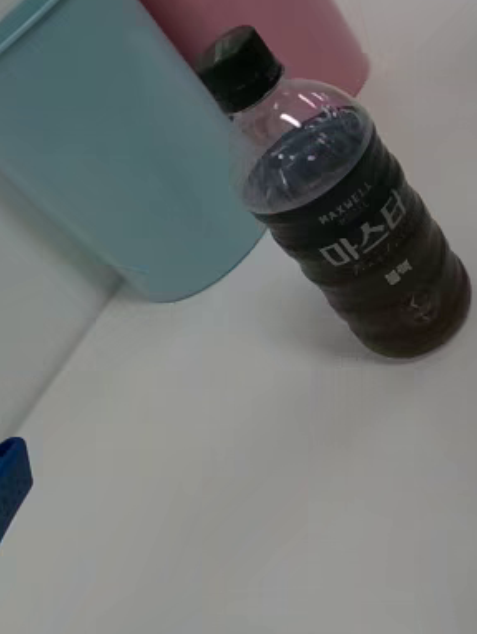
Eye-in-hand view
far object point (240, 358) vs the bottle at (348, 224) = Point (240, 358).
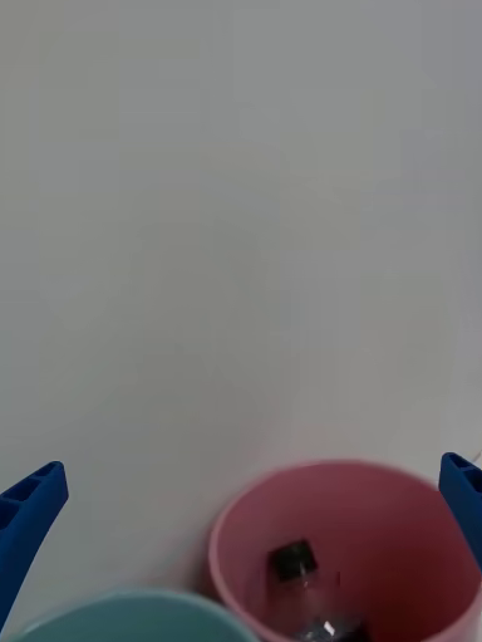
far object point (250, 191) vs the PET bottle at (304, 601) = The PET bottle at (304, 601).
